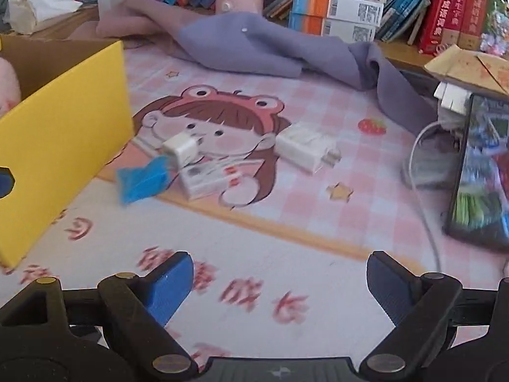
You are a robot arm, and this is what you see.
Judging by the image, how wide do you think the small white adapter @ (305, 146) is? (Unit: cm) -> That'd be about 4.4 centimetres.
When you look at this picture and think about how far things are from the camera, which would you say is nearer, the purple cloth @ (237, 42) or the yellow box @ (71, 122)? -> The yellow box.
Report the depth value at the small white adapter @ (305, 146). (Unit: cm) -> The camera is 36.7 centimetres from the small white adapter @ (305, 146).
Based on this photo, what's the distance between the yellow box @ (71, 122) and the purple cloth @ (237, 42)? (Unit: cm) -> It comes to 29.8 centimetres.
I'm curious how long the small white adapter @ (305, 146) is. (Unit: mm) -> I make the small white adapter @ (305, 146) about 71 millimetres.
